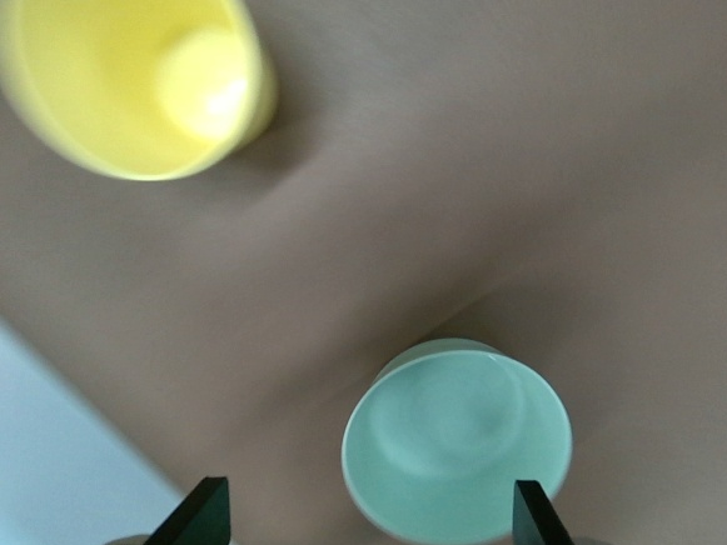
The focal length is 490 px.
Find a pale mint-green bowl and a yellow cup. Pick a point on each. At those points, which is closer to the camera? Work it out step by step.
Pale mint-green bowl: at (457, 421), depth ≈ 29.2 cm
Yellow cup: at (138, 88), depth ≈ 21.4 cm
Compare the depths: 21.4 < 29.2
Closer: yellow cup
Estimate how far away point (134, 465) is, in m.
0.28
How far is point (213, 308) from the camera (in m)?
0.26
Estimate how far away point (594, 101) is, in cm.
23.7
